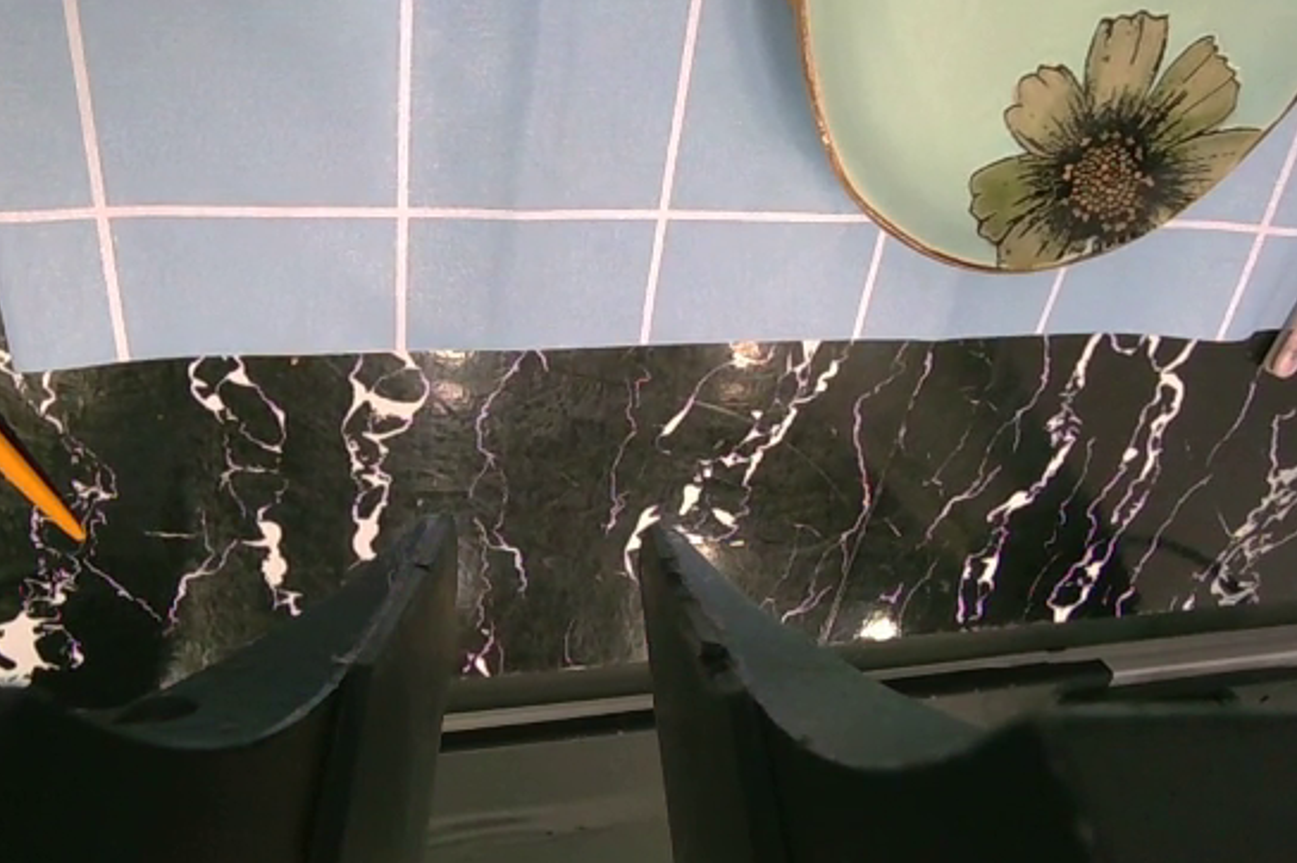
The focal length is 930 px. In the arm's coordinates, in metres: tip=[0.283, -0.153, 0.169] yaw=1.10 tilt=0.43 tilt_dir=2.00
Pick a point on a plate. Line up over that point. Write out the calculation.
Plate: at (1059, 29)
Spot straight below the gripper: (413, 223)
Error right in the image: about 0.204 m
Error up in the image: about 0.052 m
Image right, in the arm's axes = (cos(yaw), sin(yaw)) = (cos(1.10), sin(1.10)) = (0.454, 0.891)
Image up, in the arm's axes = (-sin(yaw), cos(yaw)) = (-0.891, 0.454)
Move = error right * image right + error up * image up = 0.204 * (0.454, 0.891) + 0.052 * (-0.891, 0.454) = (0.046, 0.205) m
Target = tip + move = (0.283, -0.153) + (0.046, 0.205) = (0.329, 0.052) m
Distance to move = sqrt(0.046^2 + 0.205^2) = 0.210 m
Already lined up (within 0.02 m)? 0.210 >= 0.02, so no
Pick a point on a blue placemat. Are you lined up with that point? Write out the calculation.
Blue placemat: at (315, 94)
Spot straight below the gripper: (413, 223)
Error right in the image: about -0.025 m
Error up in the image: about 0.038 m
Image right, in the arm's axes = (cos(yaw), sin(yaw)) = (cos(1.10), sin(1.10)) = (0.454, 0.891)
Image up, in the arm's axes = (-sin(yaw), cos(yaw)) = (-0.891, 0.454)
Move = error right * image right + error up * image up = -0.025 * (0.454, 0.891) + 0.038 * (-0.891, 0.454) = (-0.045, -0.005) m
Target = tip + move = (0.283, -0.153) + (-0.045, -0.005) = (0.238, -0.158) m
Distance to move = sqrt((-0.045)^2 + (-0.005)^2) = 0.045 m
Lined up (within 0.02 m)? 0.045 >= 0.02, so no
